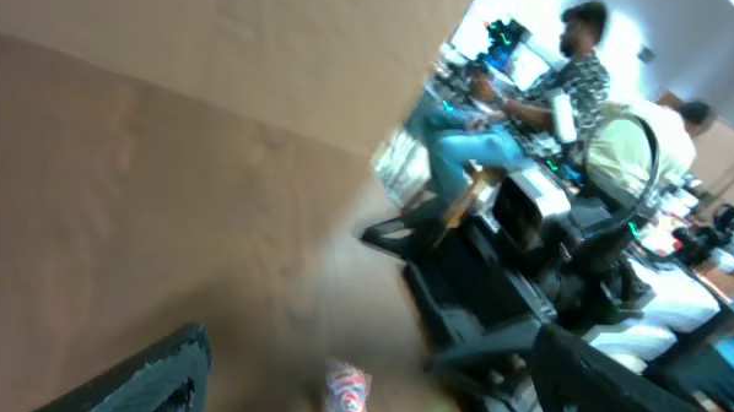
From the surface at 427,39, how far is the surface at 670,339?
1. 62.5cm 2. 125.8cm
-> 1
How long would a straight line from the surface at 300,231 to the surface at 36,201 be?
1. 29.8cm 2. 60.4cm 3. 122.4cm
-> 1
In this picture, how far from the camera is the surface at 670,339?
1. 50.2cm 2. 32.6cm 3. 13.7cm 4. 21.2cm
-> 1
whats closer to the camera the surface at 199,112 or the surface at 162,249
1. the surface at 199,112 2. the surface at 162,249
-> 2
